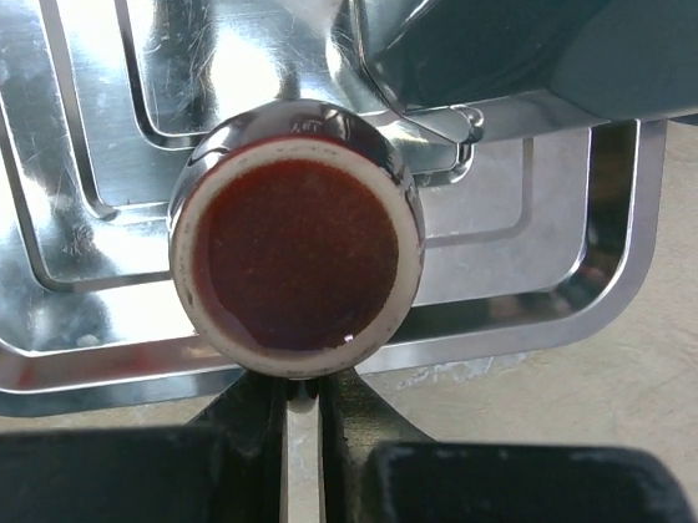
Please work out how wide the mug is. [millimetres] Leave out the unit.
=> 42
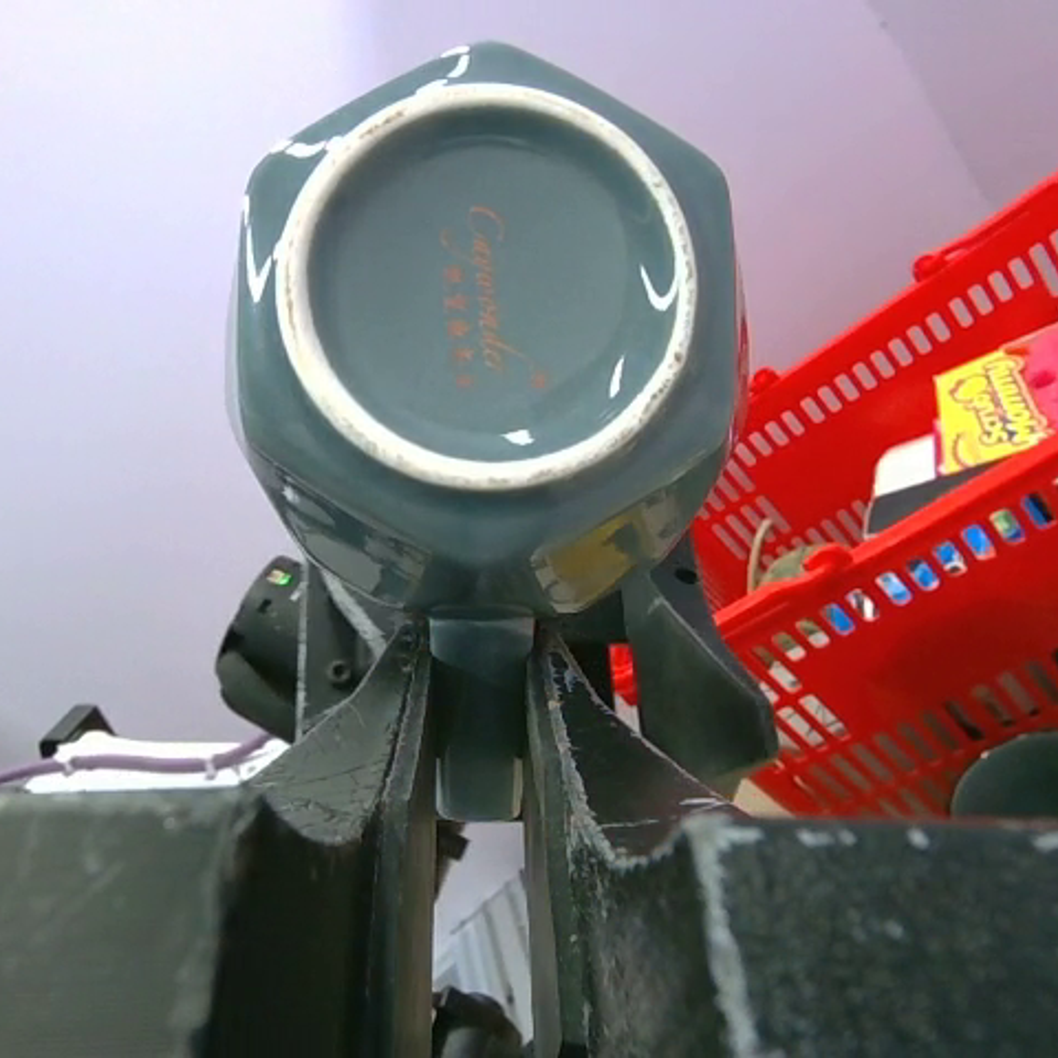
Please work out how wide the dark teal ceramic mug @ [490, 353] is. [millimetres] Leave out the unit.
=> 57
